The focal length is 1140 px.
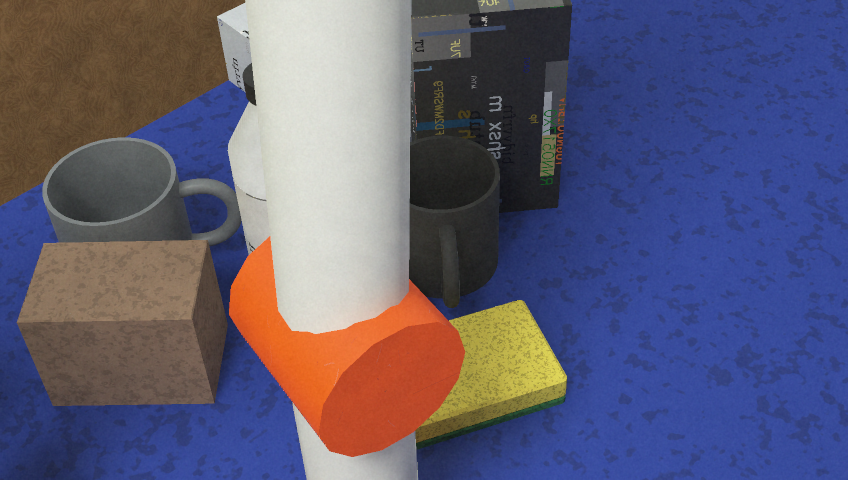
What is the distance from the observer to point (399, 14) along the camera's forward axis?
1.141ft

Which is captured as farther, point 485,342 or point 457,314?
point 457,314

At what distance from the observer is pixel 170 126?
2.888 feet

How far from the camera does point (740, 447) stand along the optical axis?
656 mm

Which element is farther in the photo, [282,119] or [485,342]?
[485,342]

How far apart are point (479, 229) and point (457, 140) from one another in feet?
0.214

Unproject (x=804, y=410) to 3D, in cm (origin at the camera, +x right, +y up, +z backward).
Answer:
(22.5, -10.1, -67.2)

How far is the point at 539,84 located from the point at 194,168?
0.906 feet

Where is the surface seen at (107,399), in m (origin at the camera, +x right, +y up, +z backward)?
(-0.191, -0.096, -0.687)

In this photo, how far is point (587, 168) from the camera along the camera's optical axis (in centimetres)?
83.0

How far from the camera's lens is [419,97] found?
720 mm

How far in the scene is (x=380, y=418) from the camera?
44.9 centimetres

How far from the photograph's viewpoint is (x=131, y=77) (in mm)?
1259

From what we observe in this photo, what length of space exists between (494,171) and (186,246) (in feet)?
0.644

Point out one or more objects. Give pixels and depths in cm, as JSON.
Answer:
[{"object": "mug", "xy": [456, 230], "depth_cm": 70.2}]

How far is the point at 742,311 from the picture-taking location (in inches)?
28.68

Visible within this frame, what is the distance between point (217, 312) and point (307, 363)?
28.5cm

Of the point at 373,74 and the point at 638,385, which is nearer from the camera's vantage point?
the point at 373,74
